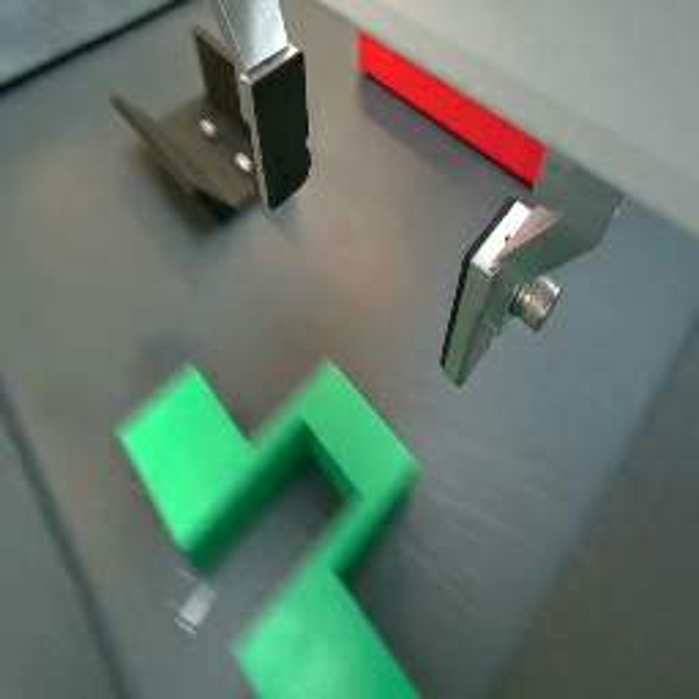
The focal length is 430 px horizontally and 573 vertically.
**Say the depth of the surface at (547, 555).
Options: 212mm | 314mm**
212mm

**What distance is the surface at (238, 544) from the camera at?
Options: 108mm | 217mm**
217mm

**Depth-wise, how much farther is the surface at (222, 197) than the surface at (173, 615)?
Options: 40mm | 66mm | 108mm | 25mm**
108mm

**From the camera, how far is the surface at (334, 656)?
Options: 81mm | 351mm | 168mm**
168mm

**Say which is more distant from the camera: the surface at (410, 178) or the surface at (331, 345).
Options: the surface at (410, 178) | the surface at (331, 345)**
the surface at (410, 178)

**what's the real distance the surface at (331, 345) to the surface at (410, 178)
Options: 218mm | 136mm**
136mm

